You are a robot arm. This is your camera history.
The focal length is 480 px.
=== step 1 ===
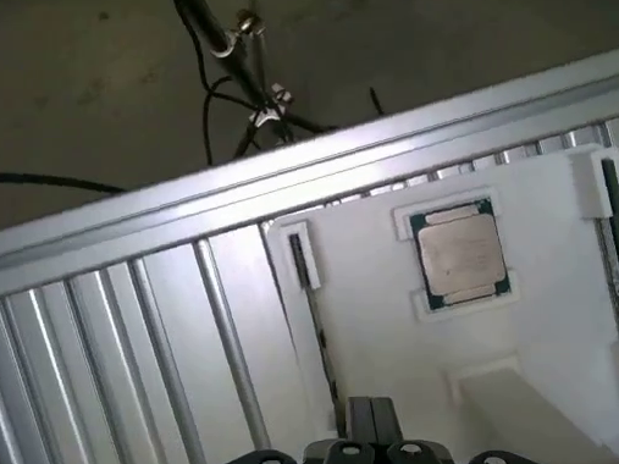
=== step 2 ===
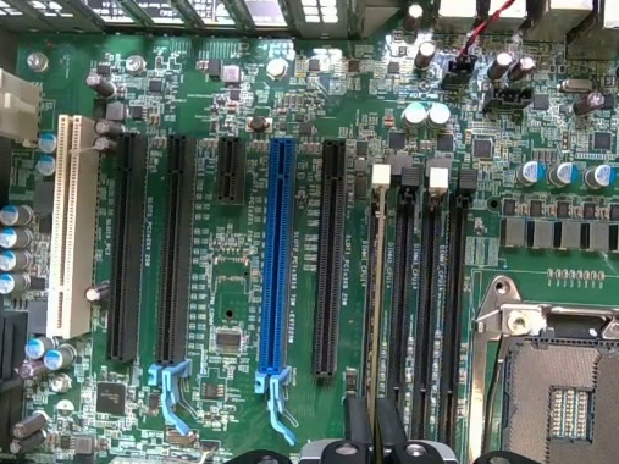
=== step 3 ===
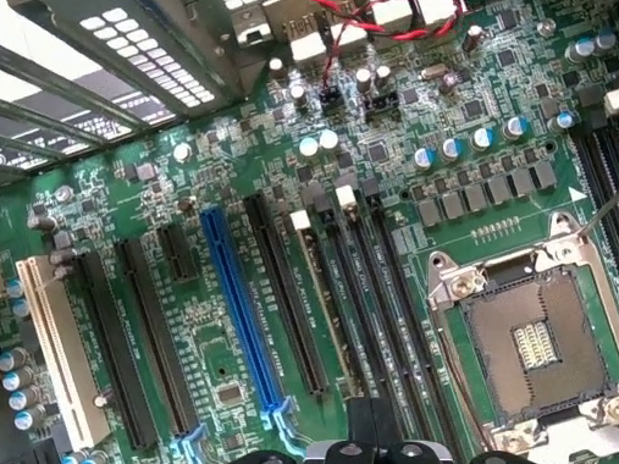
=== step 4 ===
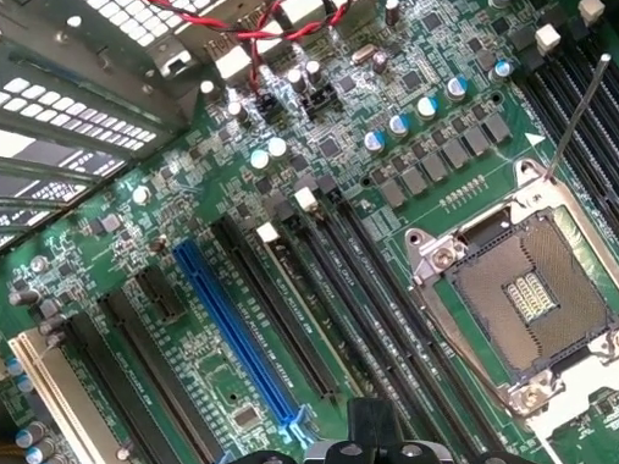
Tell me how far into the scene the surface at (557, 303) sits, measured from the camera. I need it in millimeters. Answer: Its depth is about 200 millimeters.
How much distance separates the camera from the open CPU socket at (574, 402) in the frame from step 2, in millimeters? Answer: 180 millimeters or so.
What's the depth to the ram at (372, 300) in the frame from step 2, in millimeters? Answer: About 188 millimeters from the camera.
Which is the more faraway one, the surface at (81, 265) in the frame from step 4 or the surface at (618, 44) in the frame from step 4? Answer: It would be the surface at (81, 265) in the frame from step 4.
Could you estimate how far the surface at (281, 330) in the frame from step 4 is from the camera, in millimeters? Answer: 206 millimeters or so.
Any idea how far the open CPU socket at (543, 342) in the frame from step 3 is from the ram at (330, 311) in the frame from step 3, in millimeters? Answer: The distance is about 95 millimeters.
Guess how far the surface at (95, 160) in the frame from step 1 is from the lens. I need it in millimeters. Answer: I'd estimate 1130 millimeters.
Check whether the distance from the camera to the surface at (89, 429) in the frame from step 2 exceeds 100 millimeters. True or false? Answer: True.
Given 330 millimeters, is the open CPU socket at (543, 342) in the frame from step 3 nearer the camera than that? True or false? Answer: True.
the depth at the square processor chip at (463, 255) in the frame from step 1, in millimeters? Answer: 252 millimeters.
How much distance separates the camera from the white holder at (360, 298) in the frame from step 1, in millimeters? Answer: Depth: 268 millimeters.
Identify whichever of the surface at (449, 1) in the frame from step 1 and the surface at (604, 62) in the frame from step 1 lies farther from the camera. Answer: I'd go with the surface at (449, 1) in the frame from step 1.
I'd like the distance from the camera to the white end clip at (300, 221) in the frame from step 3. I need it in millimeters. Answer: 196 millimeters or so.
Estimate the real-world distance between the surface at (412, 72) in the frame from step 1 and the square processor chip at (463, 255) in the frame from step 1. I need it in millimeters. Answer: Looks like 926 millimeters.
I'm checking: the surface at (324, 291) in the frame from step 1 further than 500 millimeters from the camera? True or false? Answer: False.
